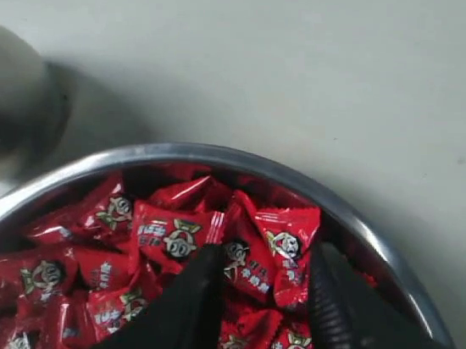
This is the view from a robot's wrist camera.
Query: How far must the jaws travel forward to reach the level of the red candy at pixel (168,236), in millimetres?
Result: Around 44 mm to go.
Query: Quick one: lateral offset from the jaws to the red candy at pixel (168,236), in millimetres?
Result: My estimate is 39 mm left.
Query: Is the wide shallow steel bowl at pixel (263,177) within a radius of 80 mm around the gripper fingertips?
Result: yes
